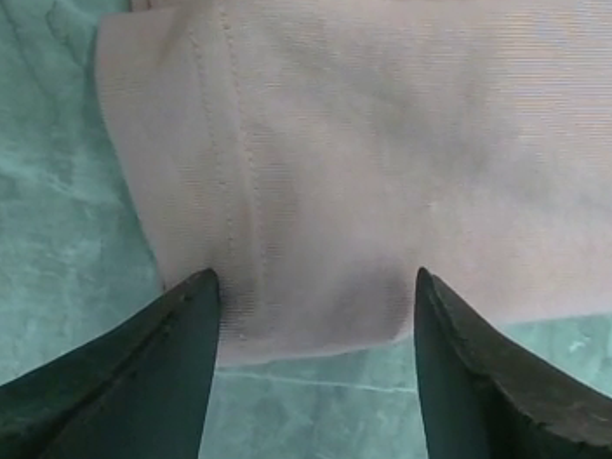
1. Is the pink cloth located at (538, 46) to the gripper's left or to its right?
right
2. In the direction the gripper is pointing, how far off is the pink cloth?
around 3.7 cm
